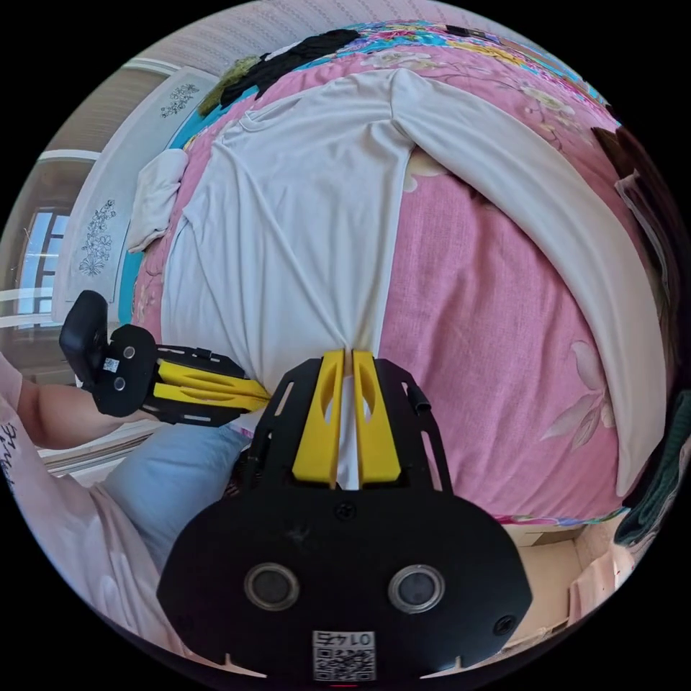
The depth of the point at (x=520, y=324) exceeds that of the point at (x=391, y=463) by 5.2 centimeters.
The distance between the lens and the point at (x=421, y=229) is 13.6 centimeters.
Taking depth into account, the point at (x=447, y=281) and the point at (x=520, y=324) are 6.5 centimeters apart.
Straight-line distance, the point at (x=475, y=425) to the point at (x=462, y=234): 14.8 centimeters.
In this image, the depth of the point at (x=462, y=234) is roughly 12.6 centimeters.
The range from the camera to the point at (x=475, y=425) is 12.9 centimeters.
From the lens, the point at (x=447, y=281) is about 13.5 centimeters away.
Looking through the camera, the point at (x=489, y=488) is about 12.9 centimeters away.
